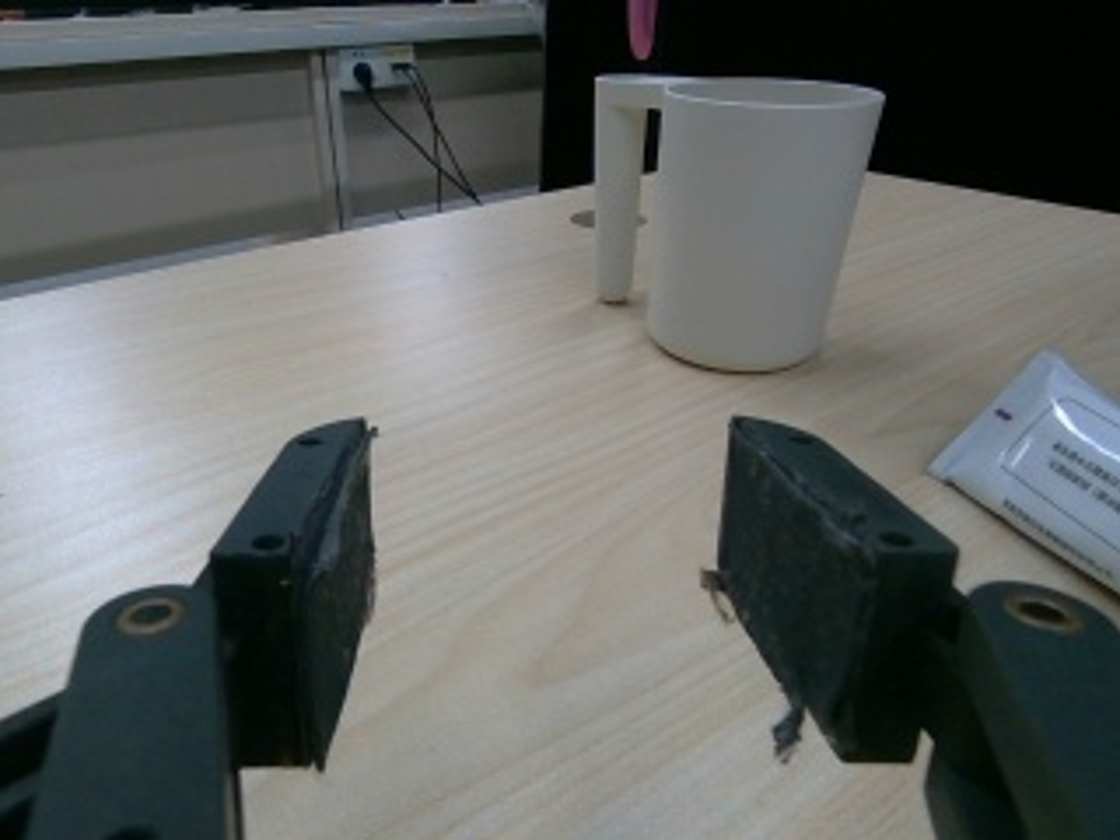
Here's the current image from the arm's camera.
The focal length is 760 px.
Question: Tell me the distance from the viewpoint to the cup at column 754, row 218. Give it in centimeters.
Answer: 25.9 cm

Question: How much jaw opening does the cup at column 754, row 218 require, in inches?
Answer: 4.2 in

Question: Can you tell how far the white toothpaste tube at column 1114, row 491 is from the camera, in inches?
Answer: 7.1 in

